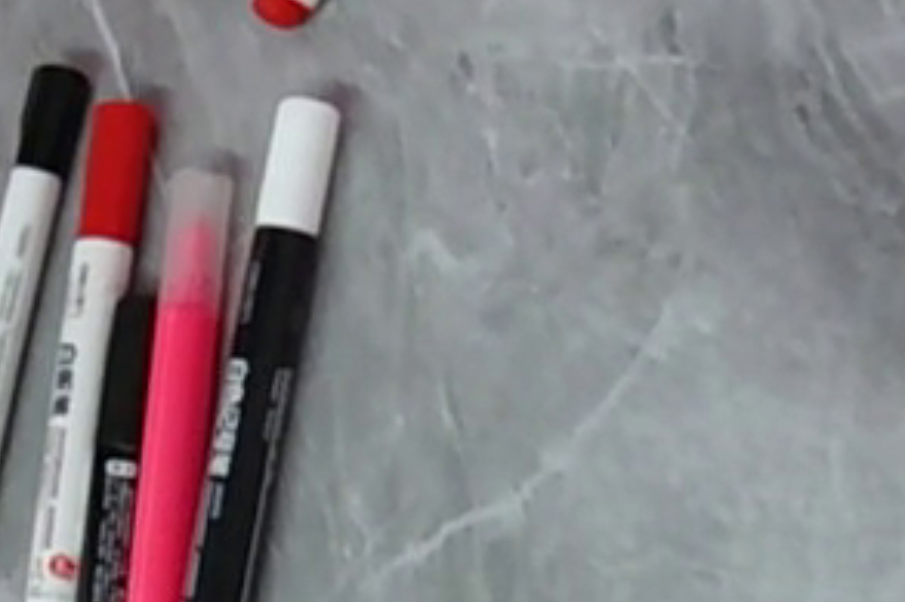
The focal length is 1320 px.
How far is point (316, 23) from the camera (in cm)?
32.5
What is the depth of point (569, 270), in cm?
27.0
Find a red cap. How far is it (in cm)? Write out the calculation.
Position in the image: (125, 128)
Opposite edges: (109, 240), (127, 102)
Size in pixels = √((127 - 109)² + (240 - 102)²) = 139 px
Real size ≈ 3.7 cm
Distance from the camera = focal length × real size / size in pixels = 1320 × 3.7 / 139 = 35.1 cm
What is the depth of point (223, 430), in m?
0.296
